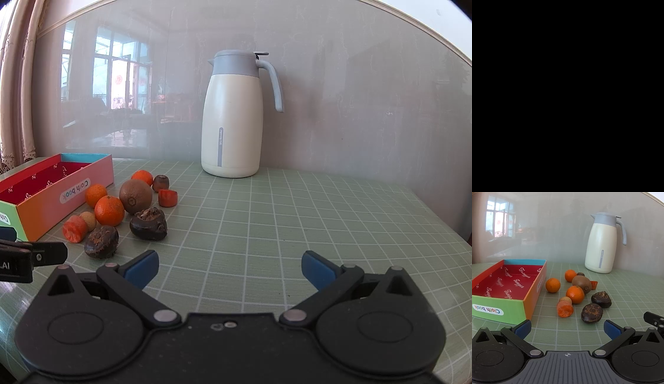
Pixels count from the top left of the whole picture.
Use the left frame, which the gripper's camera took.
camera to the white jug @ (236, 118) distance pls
roughly 39.3 cm
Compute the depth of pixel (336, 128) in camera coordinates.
roughly 49.0 cm
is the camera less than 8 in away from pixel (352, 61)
no
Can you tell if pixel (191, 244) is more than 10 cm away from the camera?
yes
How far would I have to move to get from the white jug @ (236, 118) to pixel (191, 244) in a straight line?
roughly 25.9 cm
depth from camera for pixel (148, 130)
roughly 55.4 cm
